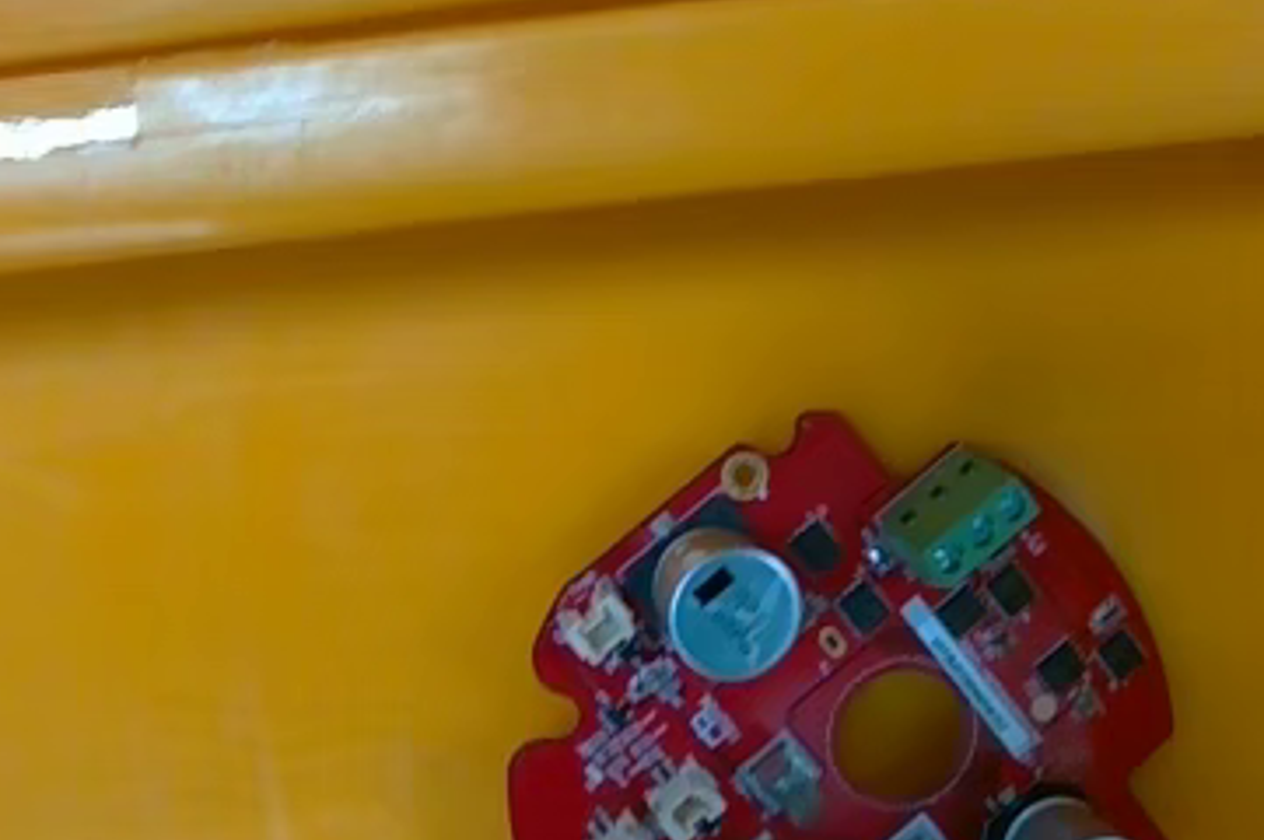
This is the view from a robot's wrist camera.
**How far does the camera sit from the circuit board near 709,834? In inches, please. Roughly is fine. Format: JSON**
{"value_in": 7}

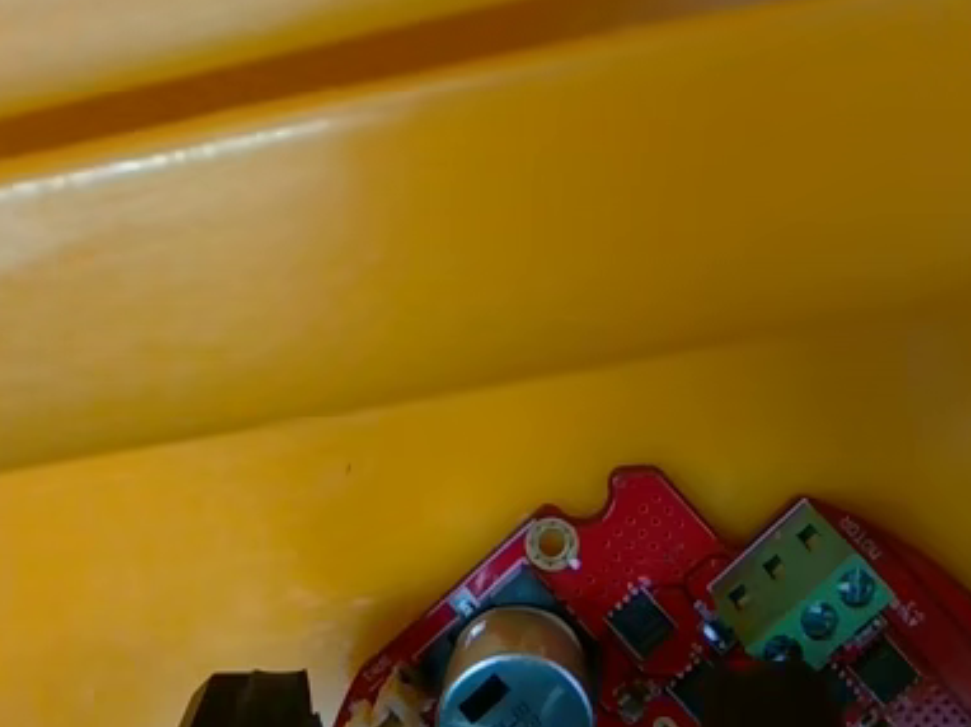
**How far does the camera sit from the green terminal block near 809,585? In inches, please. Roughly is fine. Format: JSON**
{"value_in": 4}

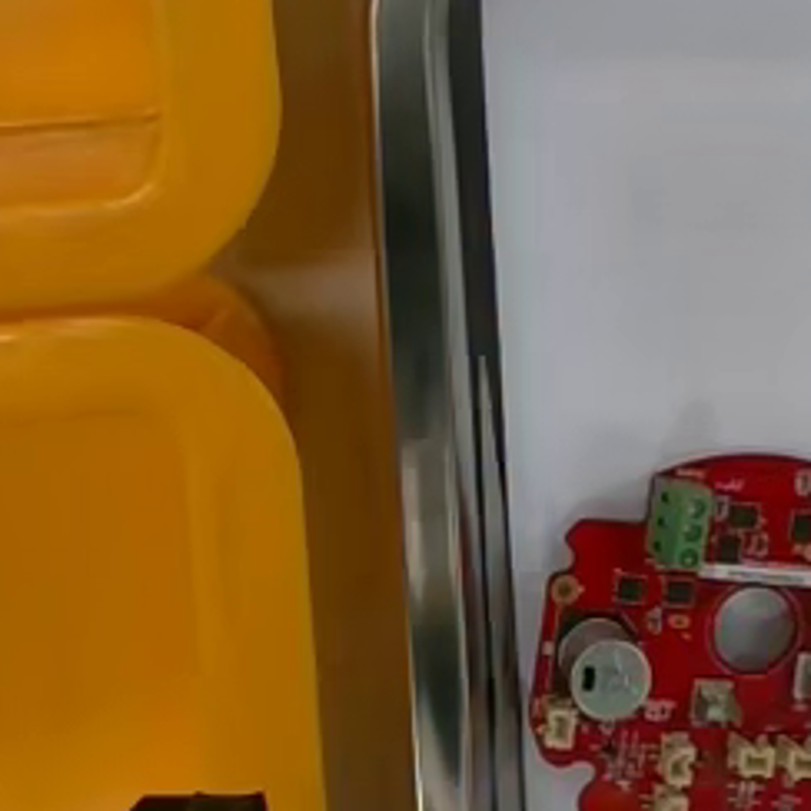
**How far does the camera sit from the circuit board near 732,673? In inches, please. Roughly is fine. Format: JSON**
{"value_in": 11}

